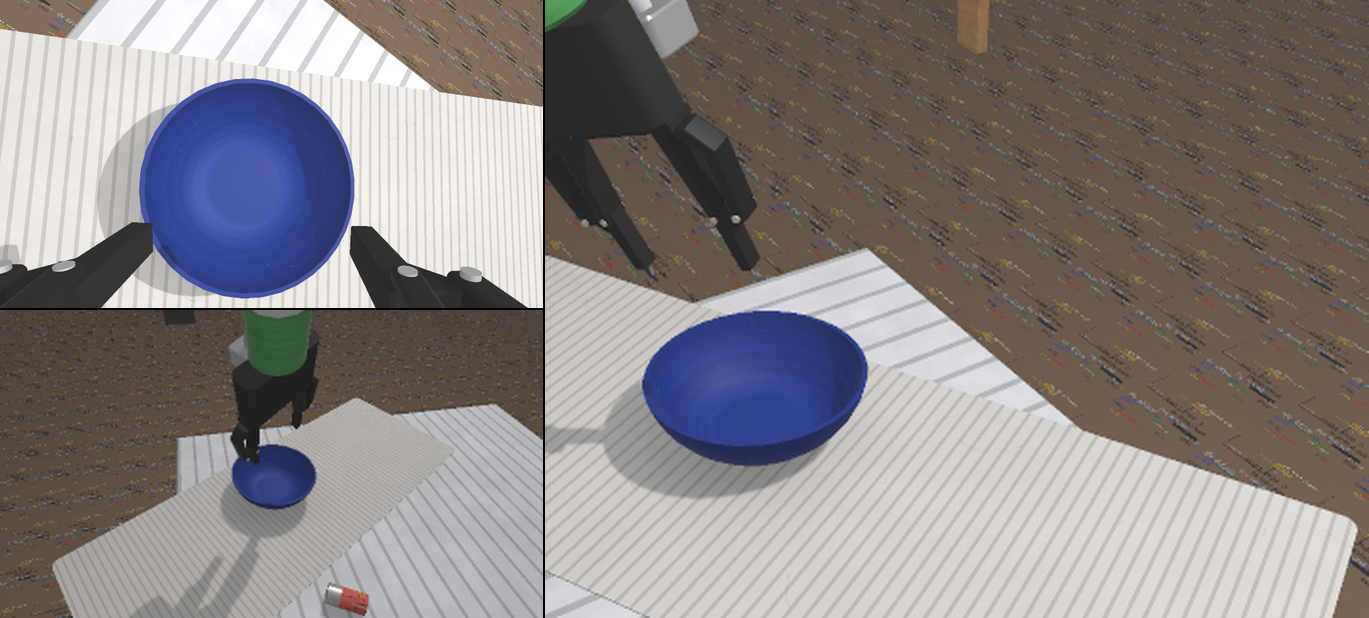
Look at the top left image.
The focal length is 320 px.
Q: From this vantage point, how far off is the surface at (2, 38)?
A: 21.6 cm
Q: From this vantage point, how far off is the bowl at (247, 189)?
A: 24.2 cm
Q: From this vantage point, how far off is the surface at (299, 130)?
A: 24.0 cm
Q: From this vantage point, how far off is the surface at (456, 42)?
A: 131.3 cm
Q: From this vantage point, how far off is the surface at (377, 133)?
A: 28.1 cm
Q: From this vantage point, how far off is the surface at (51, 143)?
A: 21.7 cm
